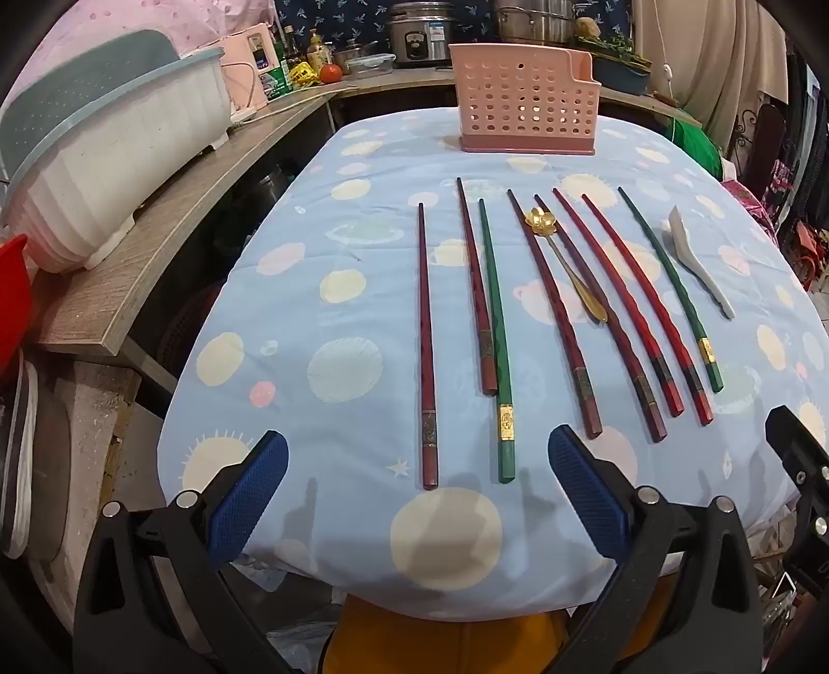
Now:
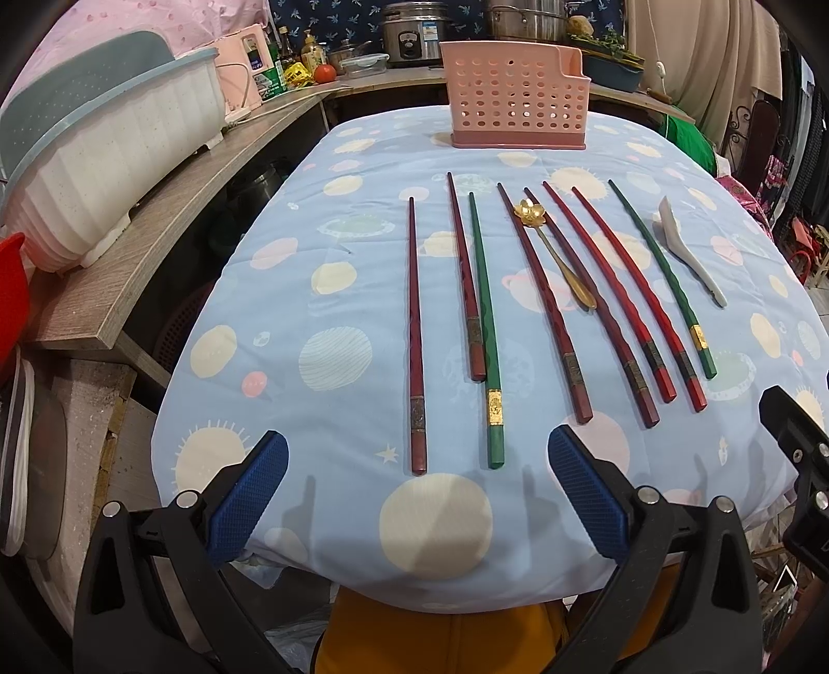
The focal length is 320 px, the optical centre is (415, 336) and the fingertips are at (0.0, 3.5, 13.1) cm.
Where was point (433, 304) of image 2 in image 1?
[444, 315]
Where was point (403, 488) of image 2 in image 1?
[415, 501]
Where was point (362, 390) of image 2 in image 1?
[371, 402]
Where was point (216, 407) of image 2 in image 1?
[224, 416]
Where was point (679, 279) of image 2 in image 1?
[688, 291]
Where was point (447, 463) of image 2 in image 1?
[458, 478]
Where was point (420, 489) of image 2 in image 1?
[431, 503]
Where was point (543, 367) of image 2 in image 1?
[554, 382]
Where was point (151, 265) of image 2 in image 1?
[155, 270]
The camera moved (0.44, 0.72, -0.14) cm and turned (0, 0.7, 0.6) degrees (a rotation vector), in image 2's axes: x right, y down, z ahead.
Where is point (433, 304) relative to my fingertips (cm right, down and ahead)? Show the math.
Same point in image 1: (444, 315)
Lens distortion: small
Corrected for the turn = (444, 315) rotated by (0, -0.7, -0.6) degrees = (440, 315)
Disparity in y = 315 − 304 = 11 px
Pixels from centre = 315 − 336 = -21 px
Depth = (focal length × move down − pixels from centre × move ahead) / disparity = (320 × 0.72 − (-21) × (-0.14)) / 11 = (230.4 − 2.94) / 11 = 227.46 / 11 = 20.7 cm
Right of the camera = (x − centre x) × depth / focal length = (433 − 415) × 20.7 / 320 = 1.2 cm
Down from the camera = (y − centre y) × depth / focal length = (304 − 336) × 20.7 / 320 = -2.1 cm
From the fingertips = (right, down, depth) − fingertips = (1.2, -2.1, 20.7) − (0.0, 3.5, 13.1) = (1.2, -5.6, 7.6) cm
Between the fingers? no
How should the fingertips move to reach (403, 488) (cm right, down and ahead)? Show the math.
Same point in image 1: (415, 501)
Lens distortion: too large to triangulate
Depth by eye ≈ 14.0 cm
Right of the camera ≈ -0.6 cm
Down from the camera ≈ 7.2 cm
From the fingertips = (right, down, depth) − fingertips = (-0.6, 7.2, 14.0) − (0.0, 3.5, 13.1) = (-0.6, 3.7, 0.9) cm
Between the fingers? no
